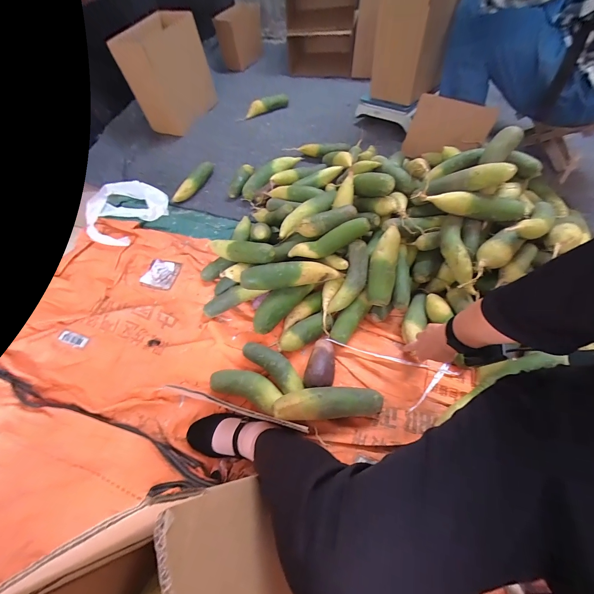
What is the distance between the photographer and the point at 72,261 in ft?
3.30

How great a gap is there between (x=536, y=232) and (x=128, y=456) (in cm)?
104.7

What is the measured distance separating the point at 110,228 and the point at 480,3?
132.6cm

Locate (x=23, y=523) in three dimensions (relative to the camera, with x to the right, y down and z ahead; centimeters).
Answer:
(-56.7, 47.0, 57.2)

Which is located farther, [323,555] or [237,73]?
[237,73]

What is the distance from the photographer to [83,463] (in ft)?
2.07

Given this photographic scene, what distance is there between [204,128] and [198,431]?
4.981ft

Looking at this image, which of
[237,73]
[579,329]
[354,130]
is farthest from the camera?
[237,73]

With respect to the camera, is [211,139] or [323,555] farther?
[211,139]

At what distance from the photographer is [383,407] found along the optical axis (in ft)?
2.15

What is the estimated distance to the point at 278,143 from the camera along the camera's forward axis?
4.571 ft

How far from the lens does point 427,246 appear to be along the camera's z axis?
28.89 inches

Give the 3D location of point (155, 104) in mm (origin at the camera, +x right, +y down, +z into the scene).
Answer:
(-712, -969, 1387)

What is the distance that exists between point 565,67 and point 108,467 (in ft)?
4.92

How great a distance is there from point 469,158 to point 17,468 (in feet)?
4.37

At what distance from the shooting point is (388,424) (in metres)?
0.62

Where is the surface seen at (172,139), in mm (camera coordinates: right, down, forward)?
(-673, -846, 1485)

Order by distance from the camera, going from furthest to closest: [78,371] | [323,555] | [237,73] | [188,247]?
[237,73]
[188,247]
[78,371]
[323,555]

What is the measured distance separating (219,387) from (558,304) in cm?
61.3

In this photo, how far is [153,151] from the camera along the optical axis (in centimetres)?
143.8

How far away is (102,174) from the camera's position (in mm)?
1449

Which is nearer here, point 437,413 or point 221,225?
point 437,413

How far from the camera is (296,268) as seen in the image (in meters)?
0.71
